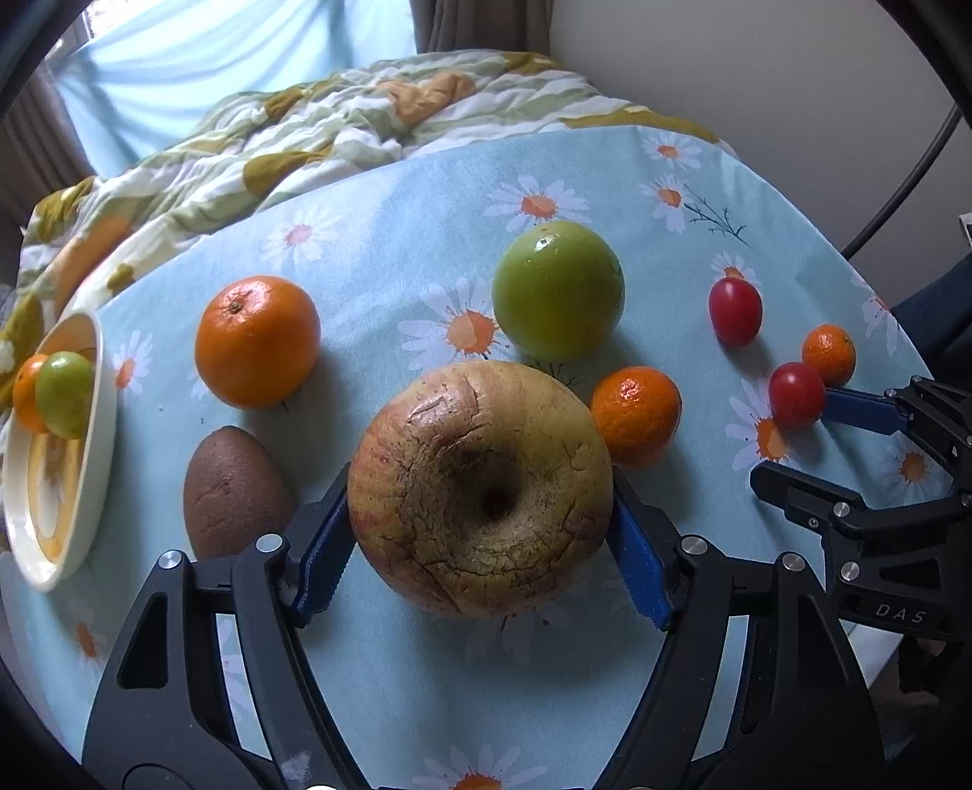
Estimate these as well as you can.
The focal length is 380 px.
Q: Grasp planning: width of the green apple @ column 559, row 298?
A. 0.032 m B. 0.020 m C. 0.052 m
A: C. 0.052 m
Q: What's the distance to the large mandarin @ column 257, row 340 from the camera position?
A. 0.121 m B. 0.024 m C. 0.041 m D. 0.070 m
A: A. 0.121 m
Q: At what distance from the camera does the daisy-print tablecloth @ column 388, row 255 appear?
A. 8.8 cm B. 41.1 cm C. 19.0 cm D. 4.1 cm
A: C. 19.0 cm
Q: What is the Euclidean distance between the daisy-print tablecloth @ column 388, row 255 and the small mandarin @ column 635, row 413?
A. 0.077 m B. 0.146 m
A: B. 0.146 m
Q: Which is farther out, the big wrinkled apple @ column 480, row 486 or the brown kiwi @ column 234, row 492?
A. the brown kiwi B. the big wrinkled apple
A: A. the brown kiwi
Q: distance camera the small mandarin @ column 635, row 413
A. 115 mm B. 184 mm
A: A. 115 mm
